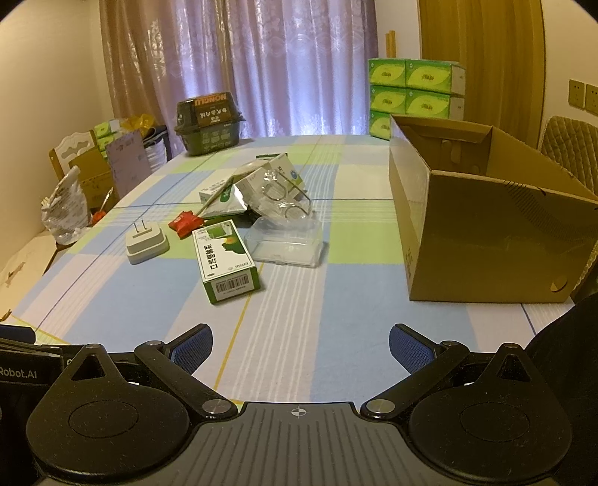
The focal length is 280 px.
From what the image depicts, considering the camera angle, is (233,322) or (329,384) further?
(233,322)

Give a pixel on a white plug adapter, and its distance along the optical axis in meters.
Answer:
(146, 242), 0.348 meters

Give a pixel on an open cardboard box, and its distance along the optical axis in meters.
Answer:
[482,228], 0.195 meters

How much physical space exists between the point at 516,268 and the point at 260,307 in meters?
0.257

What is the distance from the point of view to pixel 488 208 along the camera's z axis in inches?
7.22

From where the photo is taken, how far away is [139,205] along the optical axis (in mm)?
521

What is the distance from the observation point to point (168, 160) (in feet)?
5.424

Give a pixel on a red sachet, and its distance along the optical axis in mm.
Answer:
[186,222], 397 mm

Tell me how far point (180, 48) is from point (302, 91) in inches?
33.20

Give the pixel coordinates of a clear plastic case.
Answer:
[285,244]

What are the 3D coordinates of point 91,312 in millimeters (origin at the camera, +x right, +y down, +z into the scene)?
(-255, 66, 274)

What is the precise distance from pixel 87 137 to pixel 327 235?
169.3 cm

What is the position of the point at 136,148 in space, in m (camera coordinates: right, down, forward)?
(-0.883, -0.606, 1.258)

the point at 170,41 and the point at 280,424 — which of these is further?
the point at 170,41

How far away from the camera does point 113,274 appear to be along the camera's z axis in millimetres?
333

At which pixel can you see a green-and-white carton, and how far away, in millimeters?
(225, 261), 285 millimeters

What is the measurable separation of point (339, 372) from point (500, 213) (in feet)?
0.606

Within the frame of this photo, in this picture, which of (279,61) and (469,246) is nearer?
(469,246)

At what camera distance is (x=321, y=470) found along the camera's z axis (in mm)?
38

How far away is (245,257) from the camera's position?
0.288 m

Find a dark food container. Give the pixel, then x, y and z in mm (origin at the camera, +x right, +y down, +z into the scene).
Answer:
(208, 123), at (-250, -380, 693)

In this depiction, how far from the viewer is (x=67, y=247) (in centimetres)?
78.8

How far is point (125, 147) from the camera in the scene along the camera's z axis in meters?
1.151
